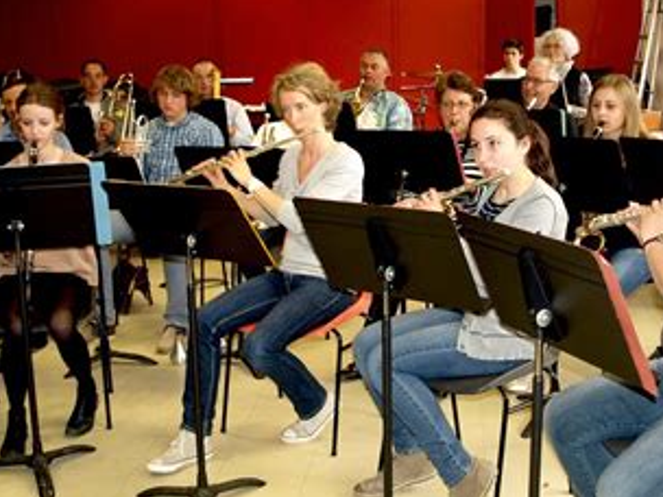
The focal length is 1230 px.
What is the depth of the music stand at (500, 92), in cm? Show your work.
Edges: (482, 88), (522, 88)
True span: about 23.8 cm
Span in pixels = 522 - 482 = 40 px
Distance from the camera = focal length * true span / span in pixels = 1230 * 23.8 / 40 = 731.9 cm
